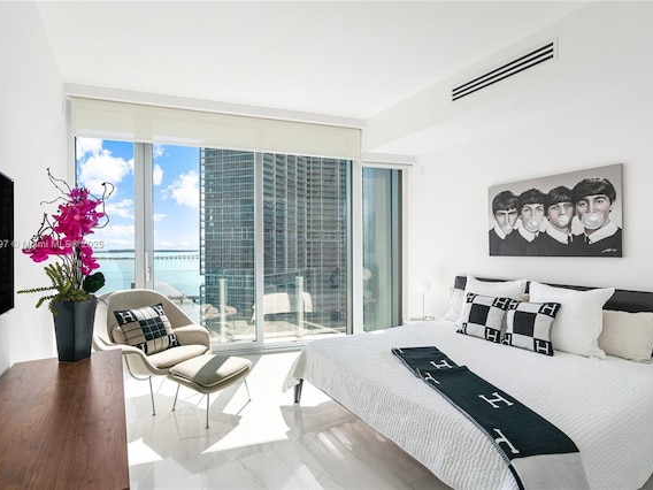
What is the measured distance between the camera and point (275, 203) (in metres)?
4.76

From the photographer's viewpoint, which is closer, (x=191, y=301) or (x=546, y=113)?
(x=546, y=113)

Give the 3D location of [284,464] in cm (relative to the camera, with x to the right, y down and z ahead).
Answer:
(-25, 130, 242)

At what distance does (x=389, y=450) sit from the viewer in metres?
2.58

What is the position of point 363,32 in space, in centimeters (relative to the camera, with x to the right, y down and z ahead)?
(26, -147, 283)

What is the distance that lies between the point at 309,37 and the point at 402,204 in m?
2.86

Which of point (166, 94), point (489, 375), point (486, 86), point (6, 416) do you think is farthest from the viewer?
point (166, 94)

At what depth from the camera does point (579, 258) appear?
329 cm

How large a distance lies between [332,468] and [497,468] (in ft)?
3.58

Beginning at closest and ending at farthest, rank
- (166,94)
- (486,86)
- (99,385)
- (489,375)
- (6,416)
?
1. (6,416)
2. (99,385)
3. (489,375)
4. (486,86)
5. (166,94)

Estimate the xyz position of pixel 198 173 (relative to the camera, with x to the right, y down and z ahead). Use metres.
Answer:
(-1.40, -0.78, 4.43)

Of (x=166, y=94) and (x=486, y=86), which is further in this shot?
(x=166, y=94)

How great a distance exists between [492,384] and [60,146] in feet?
12.2

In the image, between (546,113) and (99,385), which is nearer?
(99,385)

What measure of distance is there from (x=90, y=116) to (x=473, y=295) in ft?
12.7

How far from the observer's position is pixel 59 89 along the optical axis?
338cm

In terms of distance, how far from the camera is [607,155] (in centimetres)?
309

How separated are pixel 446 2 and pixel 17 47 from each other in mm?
2362

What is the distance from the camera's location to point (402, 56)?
3.19 meters

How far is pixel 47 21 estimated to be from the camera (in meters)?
2.63

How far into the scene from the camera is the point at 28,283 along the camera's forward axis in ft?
7.21

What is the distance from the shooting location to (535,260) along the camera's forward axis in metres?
3.66

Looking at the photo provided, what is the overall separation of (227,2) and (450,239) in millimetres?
3254
